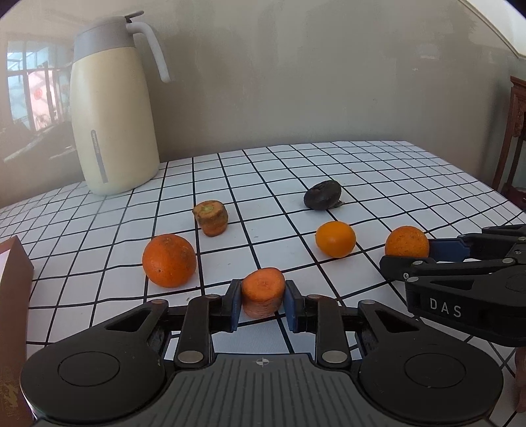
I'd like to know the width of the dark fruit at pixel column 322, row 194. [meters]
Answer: 0.030 m
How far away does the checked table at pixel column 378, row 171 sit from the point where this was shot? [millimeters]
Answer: 357 mm
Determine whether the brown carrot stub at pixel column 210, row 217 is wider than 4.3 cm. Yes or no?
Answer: No
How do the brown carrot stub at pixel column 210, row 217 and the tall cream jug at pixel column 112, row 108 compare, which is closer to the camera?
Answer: The brown carrot stub
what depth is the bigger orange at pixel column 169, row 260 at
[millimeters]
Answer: 161 mm
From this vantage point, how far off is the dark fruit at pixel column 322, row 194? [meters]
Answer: 0.251 m
